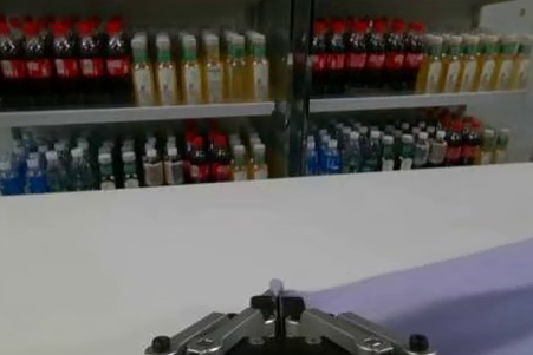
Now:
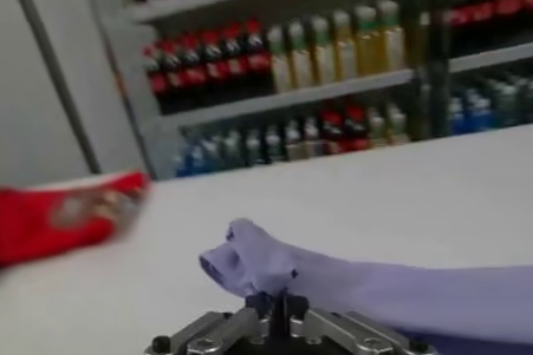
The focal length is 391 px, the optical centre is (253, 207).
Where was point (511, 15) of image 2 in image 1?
[358, 70]
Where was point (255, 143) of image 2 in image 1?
[108, 157]
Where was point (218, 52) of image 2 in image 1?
[68, 47]
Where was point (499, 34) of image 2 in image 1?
[349, 85]
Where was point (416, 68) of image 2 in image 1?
[278, 103]
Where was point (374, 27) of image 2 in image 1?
[241, 55]
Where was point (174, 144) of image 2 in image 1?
[0, 147]
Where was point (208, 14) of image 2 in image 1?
[60, 3]
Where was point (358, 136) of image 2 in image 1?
[221, 162]
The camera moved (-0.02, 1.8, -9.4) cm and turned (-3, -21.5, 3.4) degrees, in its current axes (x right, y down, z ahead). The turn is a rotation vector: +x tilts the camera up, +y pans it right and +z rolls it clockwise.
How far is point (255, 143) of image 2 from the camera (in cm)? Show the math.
In image 1: (108, 157)
Lens distortion: small
Without the rotation = (108, 157) rotated by (3, 21.5, -3.4) degrees = (257, 144)
Parallax in x = 257 - 255 = 2 px, too small to triangulate
Depth ~ 141.6 cm
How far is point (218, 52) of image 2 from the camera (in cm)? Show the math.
In image 1: (68, 47)
Lens distortion: small
Without the rotation = (68, 47) rotated by (3, 21.5, -3.4) degrees = (216, 46)
Parallax in y = 46 - 52 = -6 px, too small to triangulate
Depth ~ 127.6 cm
